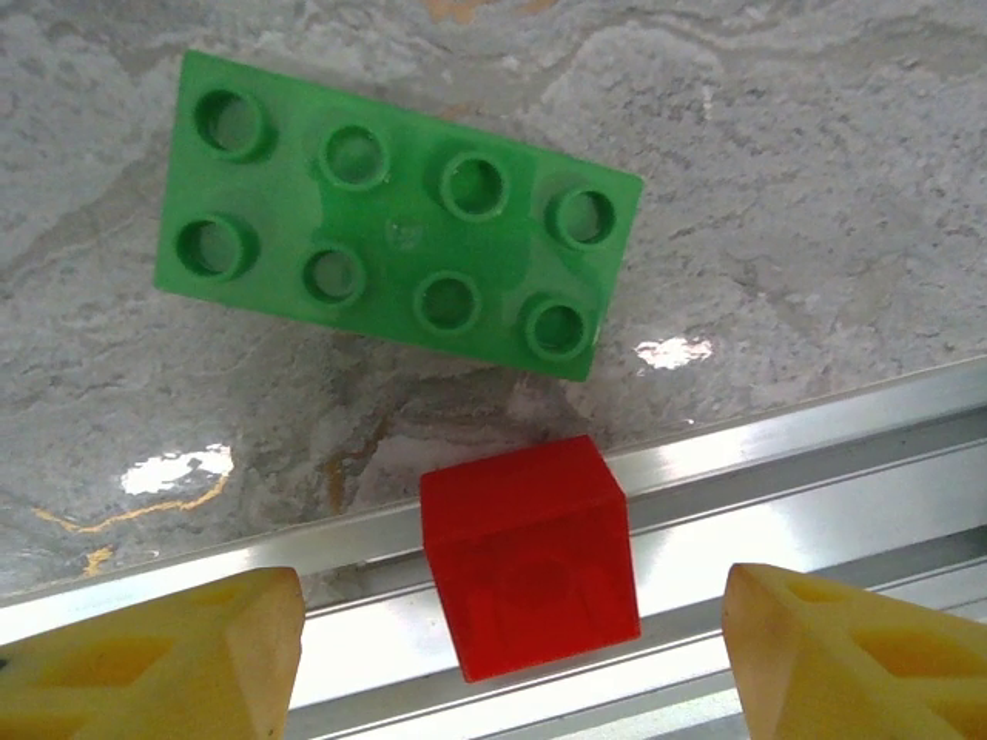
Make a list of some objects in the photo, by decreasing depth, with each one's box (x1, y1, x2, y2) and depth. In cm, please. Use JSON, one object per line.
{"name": "silver metal rail", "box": [0, 359, 987, 740], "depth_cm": 12.8}
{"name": "red cube", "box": [421, 436, 640, 681], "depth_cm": 9.5}
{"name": "green toy brick", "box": [156, 52, 642, 379], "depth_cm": 8.3}

